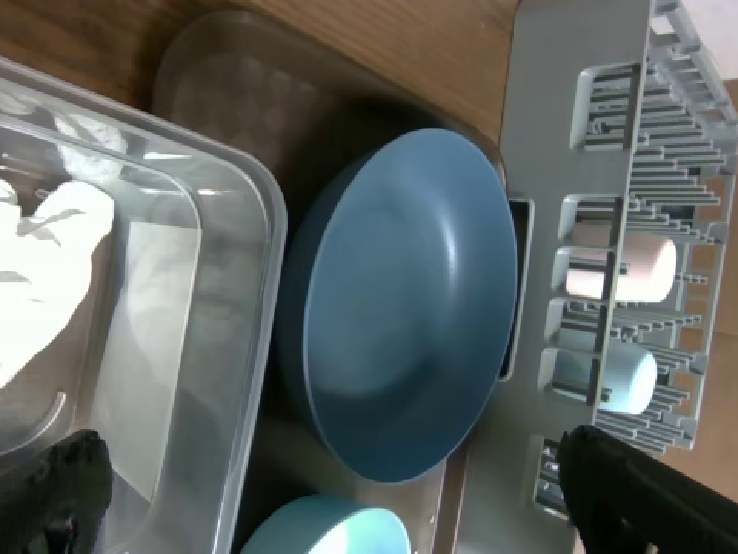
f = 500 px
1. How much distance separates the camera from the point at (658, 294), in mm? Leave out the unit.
452
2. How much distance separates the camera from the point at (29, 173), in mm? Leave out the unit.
169
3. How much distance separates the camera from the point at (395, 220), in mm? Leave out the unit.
327
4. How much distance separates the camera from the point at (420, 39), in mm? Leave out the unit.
333
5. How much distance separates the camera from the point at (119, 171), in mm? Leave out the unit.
171
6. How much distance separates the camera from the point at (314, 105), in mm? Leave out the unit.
269
